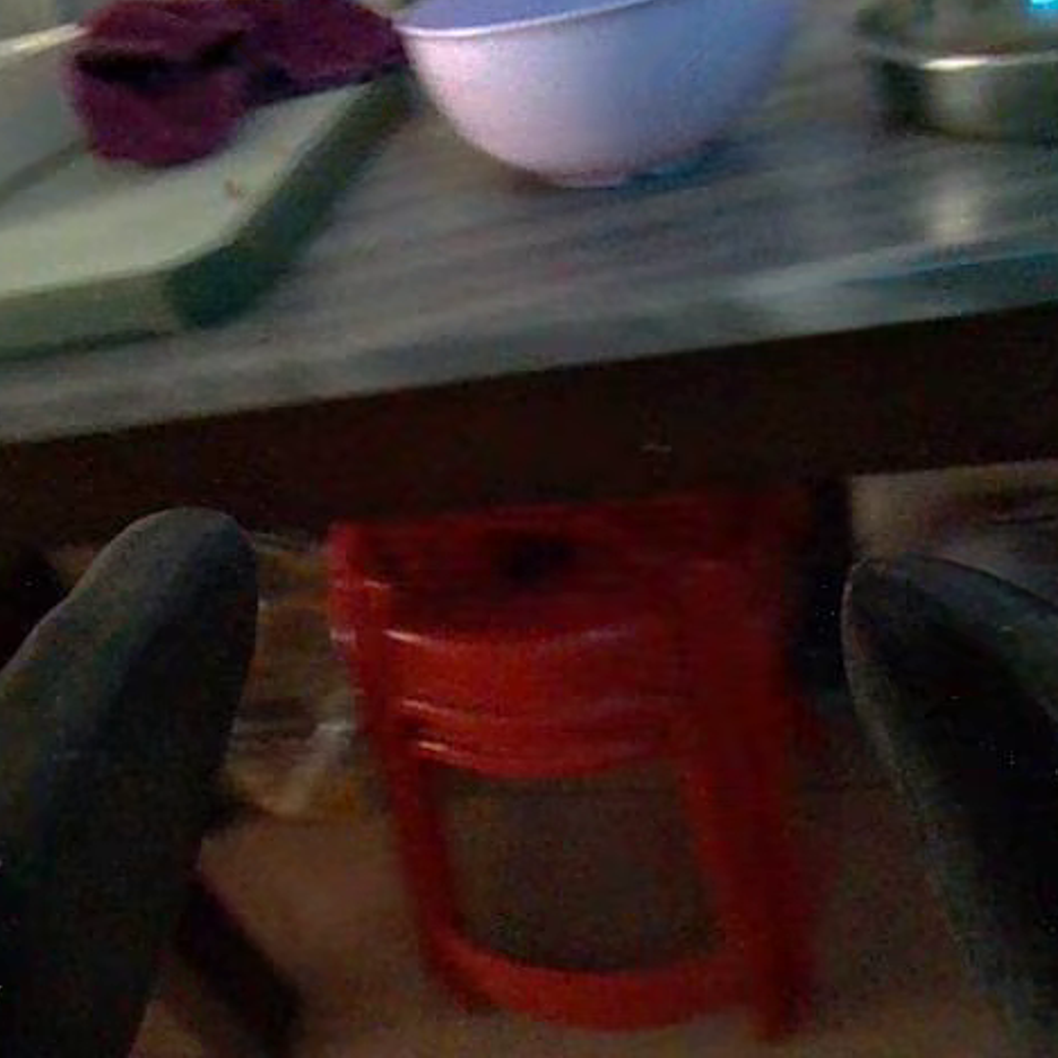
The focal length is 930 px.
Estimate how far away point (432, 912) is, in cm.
79.9
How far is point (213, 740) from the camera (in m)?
0.087
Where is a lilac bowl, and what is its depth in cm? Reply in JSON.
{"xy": [602, 64], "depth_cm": 26.6}
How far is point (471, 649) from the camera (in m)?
0.555
